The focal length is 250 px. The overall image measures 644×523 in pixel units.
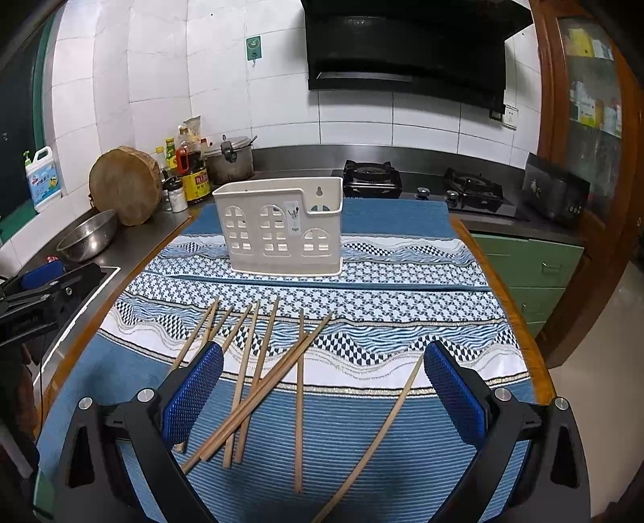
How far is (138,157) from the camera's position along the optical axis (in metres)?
0.56

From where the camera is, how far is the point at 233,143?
86.2 centimetres

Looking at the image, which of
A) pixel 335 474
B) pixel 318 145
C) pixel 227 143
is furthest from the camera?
pixel 318 145

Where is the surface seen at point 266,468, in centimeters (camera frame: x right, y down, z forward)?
(-5.1, 18.2, 17.5)

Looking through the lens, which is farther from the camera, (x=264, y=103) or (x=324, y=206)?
(x=264, y=103)

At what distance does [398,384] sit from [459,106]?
119.3cm

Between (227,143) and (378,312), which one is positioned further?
(227,143)

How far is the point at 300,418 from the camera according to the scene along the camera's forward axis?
0.22m

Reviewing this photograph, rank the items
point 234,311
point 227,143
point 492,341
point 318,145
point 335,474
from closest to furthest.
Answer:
point 335,474, point 492,341, point 234,311, point 227,143, point 318,145

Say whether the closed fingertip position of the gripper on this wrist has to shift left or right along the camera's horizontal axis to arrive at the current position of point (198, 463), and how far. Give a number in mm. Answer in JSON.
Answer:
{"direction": "left", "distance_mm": 123}

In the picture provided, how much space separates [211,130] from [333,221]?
109.2cm

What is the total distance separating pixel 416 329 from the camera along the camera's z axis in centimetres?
30.0

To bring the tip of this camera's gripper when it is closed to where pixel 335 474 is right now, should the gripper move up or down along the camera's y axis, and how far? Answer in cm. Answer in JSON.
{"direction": "down", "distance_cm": 14.6}

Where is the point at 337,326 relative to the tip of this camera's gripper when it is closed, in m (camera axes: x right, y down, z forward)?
(0.020, 0.032, 0.183)

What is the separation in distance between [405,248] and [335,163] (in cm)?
77.0

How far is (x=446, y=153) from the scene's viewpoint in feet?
3.11

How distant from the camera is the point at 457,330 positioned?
0.29 m

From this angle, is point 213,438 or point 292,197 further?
point 292,197

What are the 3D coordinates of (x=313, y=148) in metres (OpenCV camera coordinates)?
(-0.034, -0.572, 1.029)

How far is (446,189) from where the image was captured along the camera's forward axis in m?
0.85

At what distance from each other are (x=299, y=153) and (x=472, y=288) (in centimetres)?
97.6

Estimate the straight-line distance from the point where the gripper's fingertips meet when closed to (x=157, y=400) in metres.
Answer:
0.09

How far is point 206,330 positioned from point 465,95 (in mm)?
1236

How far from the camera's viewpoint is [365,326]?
0.31 m

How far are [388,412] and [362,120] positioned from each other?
1.11 meters

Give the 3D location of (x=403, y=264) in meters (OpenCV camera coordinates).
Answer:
(0.142, -0.015, 0.409)

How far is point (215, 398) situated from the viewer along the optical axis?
236mm
